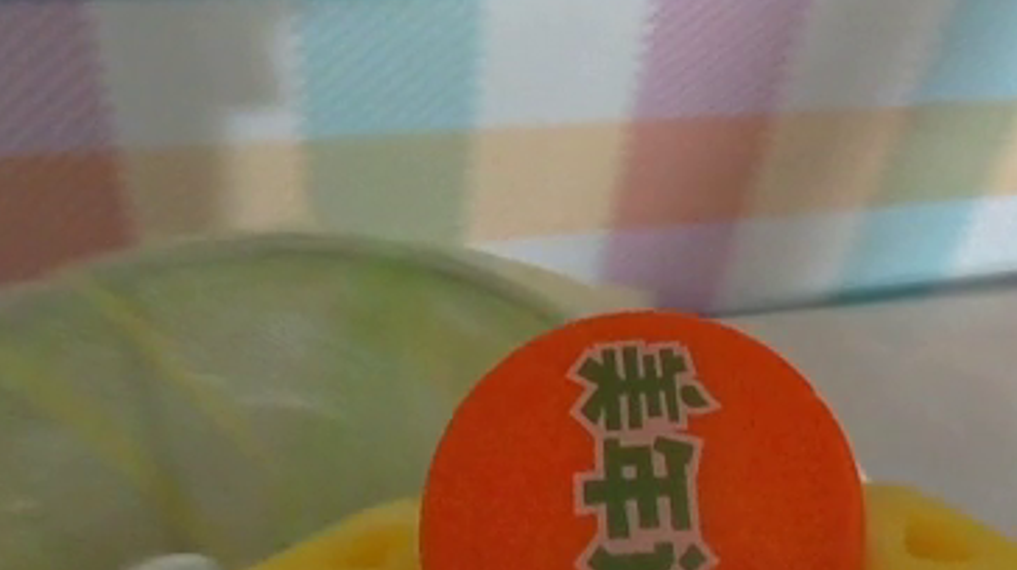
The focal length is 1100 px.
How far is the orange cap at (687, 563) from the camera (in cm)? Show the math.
Real size ≈ 2.9 cm
Opposite edges: (423, 563), (859, 563)
Size in the image = 859 − 423 = 436 px
Depth = focal length × real size / size in the image = 1100 × 2.9 / 436 = 7.3 cm
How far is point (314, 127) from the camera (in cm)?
55.3
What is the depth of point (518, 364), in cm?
8.5
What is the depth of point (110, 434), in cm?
36.6
